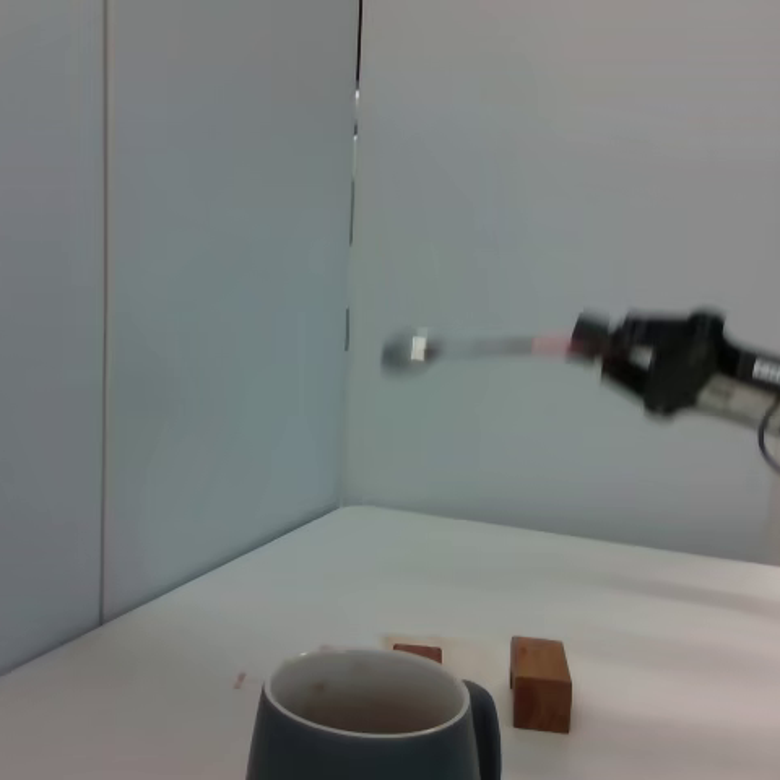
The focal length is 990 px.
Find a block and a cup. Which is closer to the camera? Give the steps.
Block: pixel (540, 675), depth ~ 54.1 cm
Cup: pixel (342, 714), depth ~ 40.6 cm
Depths: 40.6 < 54.1
Answer: cup
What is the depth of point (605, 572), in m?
0.824
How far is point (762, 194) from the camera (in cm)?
87.3
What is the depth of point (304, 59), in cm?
90.2
